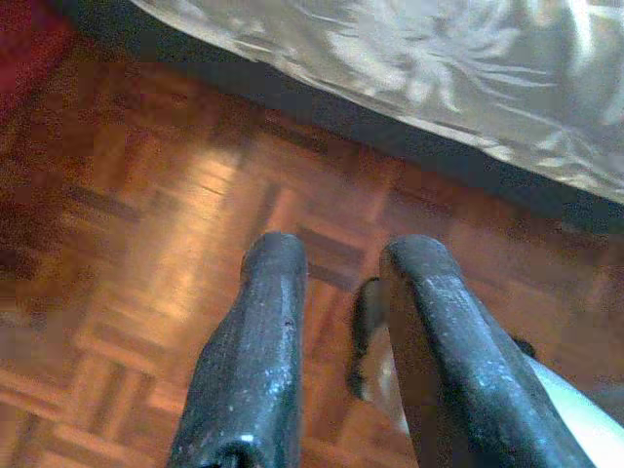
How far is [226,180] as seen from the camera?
66.4 cm

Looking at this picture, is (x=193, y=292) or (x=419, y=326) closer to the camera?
(x=419, y=326)

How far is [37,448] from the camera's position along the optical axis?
0.64m

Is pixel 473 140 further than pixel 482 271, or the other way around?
pixel 482 271

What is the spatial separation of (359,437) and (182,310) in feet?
1.20

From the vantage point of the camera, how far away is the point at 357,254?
0.67 meters

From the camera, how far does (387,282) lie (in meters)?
0.10

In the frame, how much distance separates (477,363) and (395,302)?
0.105ft

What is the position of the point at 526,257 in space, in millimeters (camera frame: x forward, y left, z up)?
(697, -384, -43)

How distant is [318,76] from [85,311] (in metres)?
0.53

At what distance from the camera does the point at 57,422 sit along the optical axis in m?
0.64

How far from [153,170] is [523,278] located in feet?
2.20

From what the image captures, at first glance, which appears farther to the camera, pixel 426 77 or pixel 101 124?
pixel 101 124

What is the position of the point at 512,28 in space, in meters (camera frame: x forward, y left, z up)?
(0.320, -0.166, 0.170)

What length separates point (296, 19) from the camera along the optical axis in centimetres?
38.2

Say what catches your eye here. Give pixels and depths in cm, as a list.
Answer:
- wood floor [146, 224]: 65.6 cm

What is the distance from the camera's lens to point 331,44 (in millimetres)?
399

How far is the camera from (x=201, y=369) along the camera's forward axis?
0.06 metres
